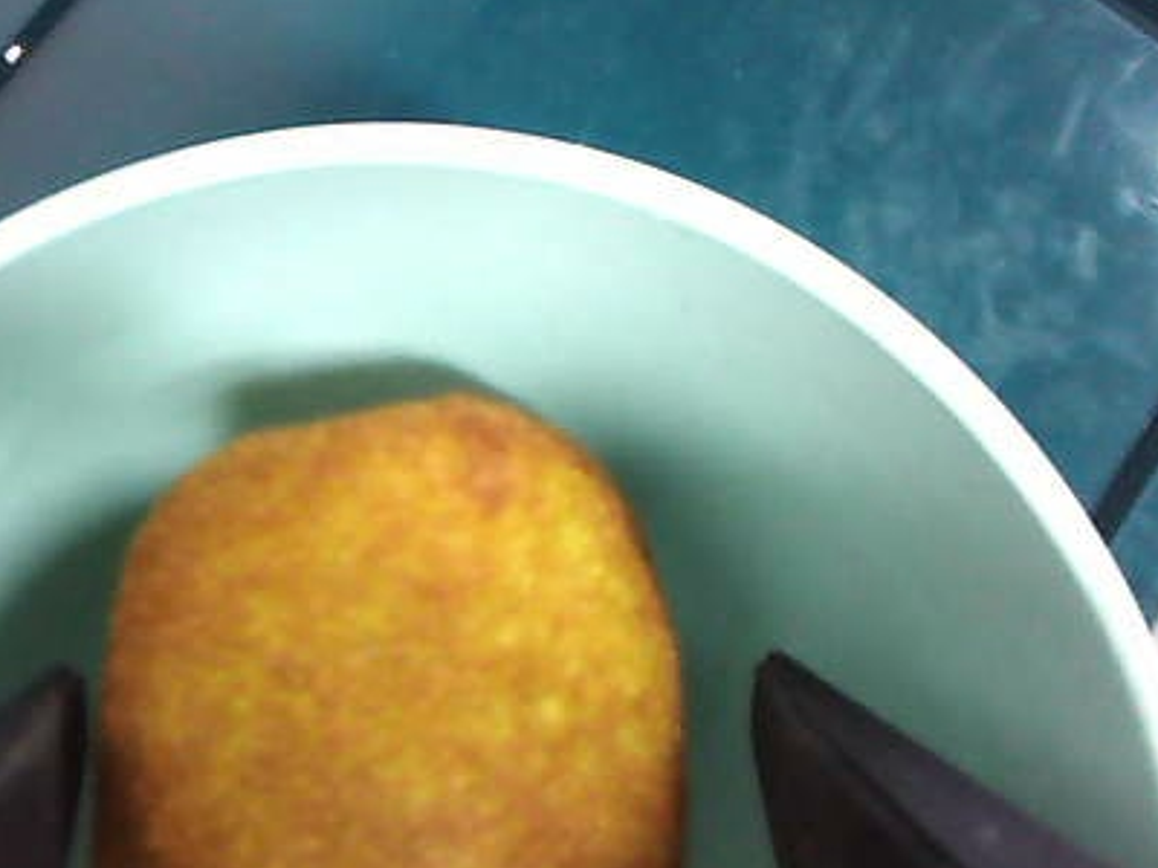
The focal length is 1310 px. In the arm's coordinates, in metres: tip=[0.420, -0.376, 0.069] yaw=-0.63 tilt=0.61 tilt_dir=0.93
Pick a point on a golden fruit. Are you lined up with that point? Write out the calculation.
Golden fruit: at (389, 745)
Where the gripper would land if it went straight down: (434, 699)
Gap right in the picture ≈ -0.004 m
Gap up in the picture ≈ -0.004 m
Picture right, in the arm's axes = (cos(yaw), sin(yaw)) = (cos(-0.63), sin(-0.63)) = (0.808, -0.589)
Picture up, in the arm's axes = (-sin(yaw), cos(yaw)) = (0.589, 0.808)
Move = gap right * picture right + gap up * picture up = -0.004 * (0.808, -0.589) + (-0.004) * (0.589, 0.808) = (-0.006, -0.001) m
New position = tip + move = (0.420, -0.376) + (-0.006, -0.001) = (0.414, -0.377) m
Distance to move = sqrt((-0.006)^2 + (-0.001)^2) = 0.006 m
Lined up (within 0.02 m)? 0.006 < 0.02, so yes
